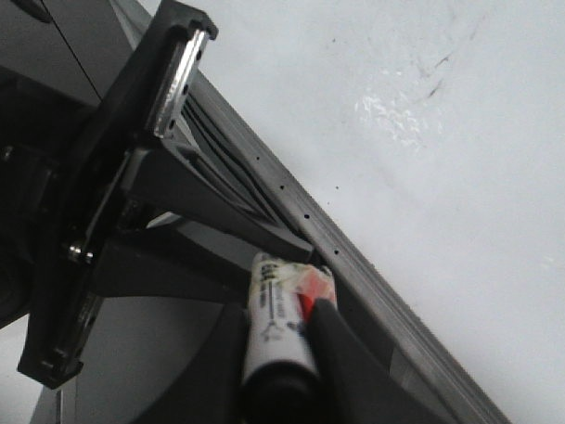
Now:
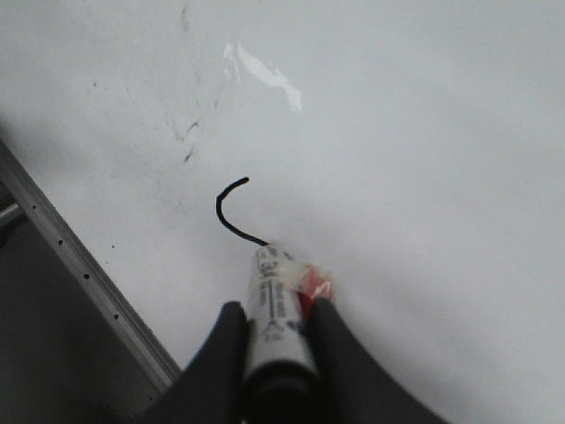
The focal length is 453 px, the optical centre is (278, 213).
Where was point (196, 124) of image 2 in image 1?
[446, 59]
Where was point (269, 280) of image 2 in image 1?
moved
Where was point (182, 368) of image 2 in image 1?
[407, 302]
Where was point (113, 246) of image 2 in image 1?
[337, 187]
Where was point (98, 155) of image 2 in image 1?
[331, 103]
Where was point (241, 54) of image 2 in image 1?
out of view
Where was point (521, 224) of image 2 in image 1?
out of view
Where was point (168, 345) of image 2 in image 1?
[392, 279]
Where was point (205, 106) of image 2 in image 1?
[459, 40]
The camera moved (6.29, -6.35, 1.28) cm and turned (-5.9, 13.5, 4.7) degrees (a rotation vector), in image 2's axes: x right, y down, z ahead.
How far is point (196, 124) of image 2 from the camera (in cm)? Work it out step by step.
Same point in image 1: (446, 59)
Lens distortion: small
Corrected for the turn = (446, 59) rotated by (5.9, -13.5, -4.7) degrees = (322, 6)
Parallax in x = 322 - 196 = 126 px
Pixels from centre = 322 - 278 = 44 px
Depth = (focal length * move right - pixels from centre * move ahead) / parallax = (453 * 6.29 - 44 * 1.28) / 126 = (2849.37 - 56.32) / 126 = 2793.05 / 126 = 22.2 cm
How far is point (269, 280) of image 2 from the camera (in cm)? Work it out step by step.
Same point in image 1: it moved, so can't triangulate
Depth by eye ~ 13.3 cm
